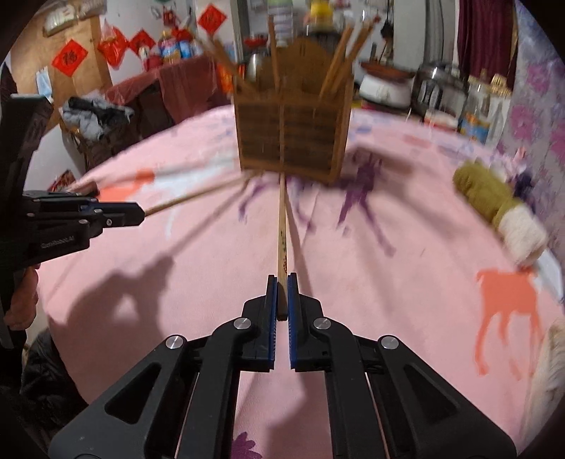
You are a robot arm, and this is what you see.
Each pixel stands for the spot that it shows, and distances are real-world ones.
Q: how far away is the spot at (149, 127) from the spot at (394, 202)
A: 2580 millimeters
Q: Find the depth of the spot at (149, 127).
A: 1925 millimeters
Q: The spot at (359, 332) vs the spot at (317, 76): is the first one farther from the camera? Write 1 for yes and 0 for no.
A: 0
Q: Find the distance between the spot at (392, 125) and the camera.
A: 494 millimeters
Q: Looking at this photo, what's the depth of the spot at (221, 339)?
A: 68 millimeters
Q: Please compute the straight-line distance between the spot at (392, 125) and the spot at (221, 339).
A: 618 millimeters
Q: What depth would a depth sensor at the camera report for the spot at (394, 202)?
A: 244 millimeters
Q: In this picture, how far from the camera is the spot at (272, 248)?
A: 199 millimeters
